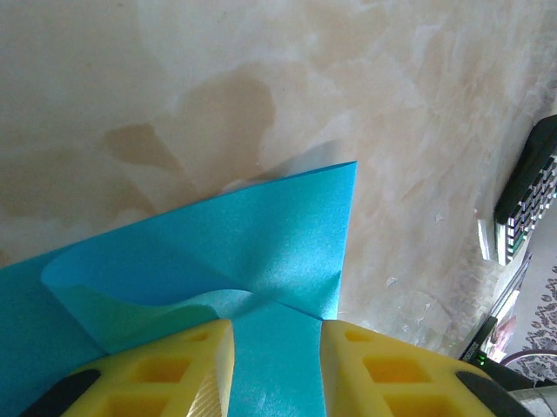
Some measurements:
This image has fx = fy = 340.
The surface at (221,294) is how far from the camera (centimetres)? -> Roughly 8.5 centimetres.
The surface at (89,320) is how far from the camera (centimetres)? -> Roughly 6.5 centimetres.
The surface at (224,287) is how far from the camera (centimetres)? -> Roughly 8.4 centimetres.
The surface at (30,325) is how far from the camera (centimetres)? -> Roughly 5.8 centimetres.
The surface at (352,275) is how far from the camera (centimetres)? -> Roughly 13.9 centimetres.
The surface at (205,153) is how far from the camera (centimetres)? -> Roughly 7.3 centimetres.
